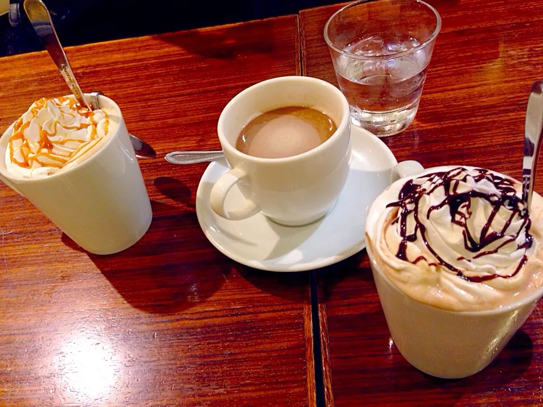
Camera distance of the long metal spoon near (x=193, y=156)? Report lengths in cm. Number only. 47.5
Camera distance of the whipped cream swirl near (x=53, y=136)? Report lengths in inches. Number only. 16.1
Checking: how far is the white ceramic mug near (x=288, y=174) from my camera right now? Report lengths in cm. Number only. 37.9
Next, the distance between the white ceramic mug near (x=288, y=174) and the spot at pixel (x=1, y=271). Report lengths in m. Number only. 0.221
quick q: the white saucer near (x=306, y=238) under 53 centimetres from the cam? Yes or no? Yes
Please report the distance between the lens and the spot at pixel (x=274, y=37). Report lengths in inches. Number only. 24.3
